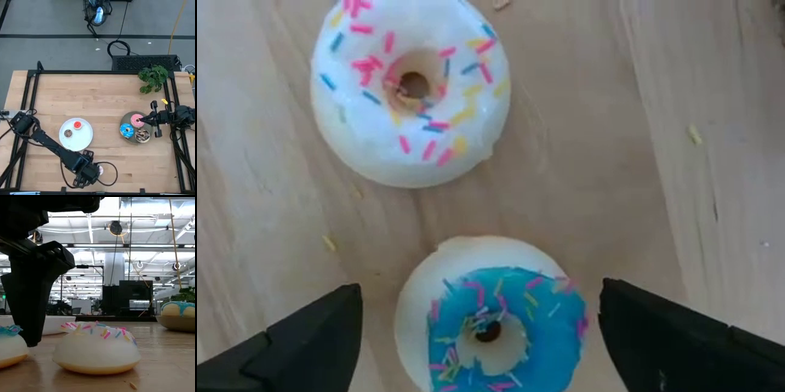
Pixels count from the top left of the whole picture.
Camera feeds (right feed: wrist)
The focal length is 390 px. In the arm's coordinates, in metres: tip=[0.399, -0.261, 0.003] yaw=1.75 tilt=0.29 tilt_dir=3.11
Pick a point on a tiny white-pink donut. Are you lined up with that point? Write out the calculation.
Tiny white-pink donut: at (412, 88)
Spot straight below the gripper: (477, 290)
Error right in the picture: about -0.018 m
Error up in the picture: about 0.052 m
Picture right, in the arm's axes = (cos(yaw), sin(yaw)) = (cos(1.75), sin(1.75)) = (-0.178, 0.984)
Picture up, in the arm's axes = (-sin(yaw), cos(yaw)) = (-0.984, -0.178)
Move = error right * picture right + error up * picture up = -0.018 * (-0.178, 0.984) + 0.052 * (-0.984, -0.178) = (-0.048, -0.027) m
New position = tip + move = (0.399, -0.261) + (-0.048, -0.027) = (0.351, -0.288) m
Length of the move = sqrt((-0.048)^2 + (-0.027)^2) = 0.055 m
Lined up (within 0.02 m)? 0.055 >= 0.02, so no
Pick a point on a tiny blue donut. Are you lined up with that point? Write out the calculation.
Tiny blue donut: at (489, 330)
Spot straight below the gripper: (477, 290)
Error right in the picture: about 0.002 m
Error up in the picture: about -0.010 m
Picture right, in the arm's axes = (cos(yaw), sin(yaw)) = (cos(1.75), sin(1.75)) = (-0.178, 0.984)
Picture up, in the arm's axes = (-sin(yaw), cos(yaw)) = (-0.984, -0.178)
Move = error right * picture right + error up * picture up = 0.002 * (-0.178, 0.984) + (-0.010) * (-0.984, -0.178) = (0.009, 0.004) m
New position = tip + move = (0.399, -0.261) + (0.009, 0.004) = (0.408, -0.257) m
Length of the move = sqrt(0.009^2 + 0.004^2) = 0.010 m
Lined up (within 0.02 m)? 0.010 < 0.02, so yes
